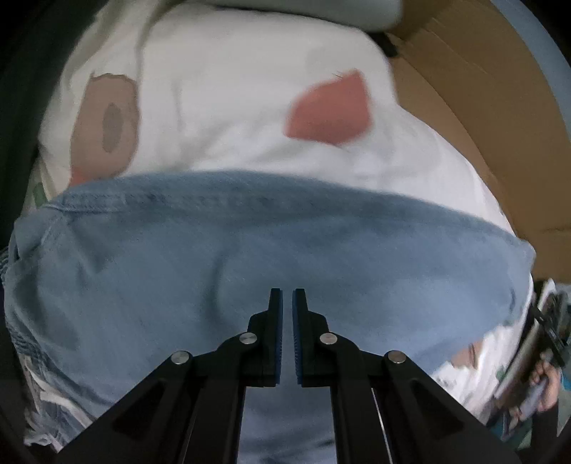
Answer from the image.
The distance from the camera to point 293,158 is 6.1 in.
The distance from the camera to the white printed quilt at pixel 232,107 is 5.3 in.
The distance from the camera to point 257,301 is 6.0 in.
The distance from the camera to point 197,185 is 5.6 in.
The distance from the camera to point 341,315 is 6.1 in.
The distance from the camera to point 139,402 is 1.6 in.
